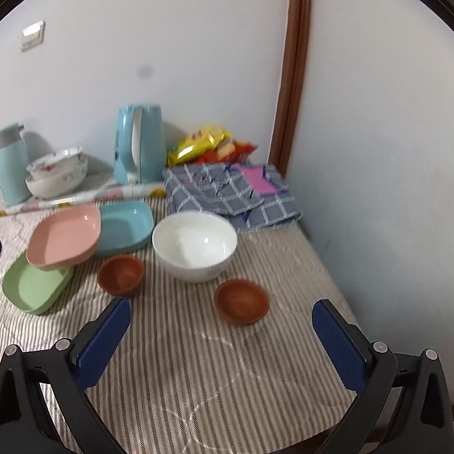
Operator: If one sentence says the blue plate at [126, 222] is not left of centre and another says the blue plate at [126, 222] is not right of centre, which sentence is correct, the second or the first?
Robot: The second
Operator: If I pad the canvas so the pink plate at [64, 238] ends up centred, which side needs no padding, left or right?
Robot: Right
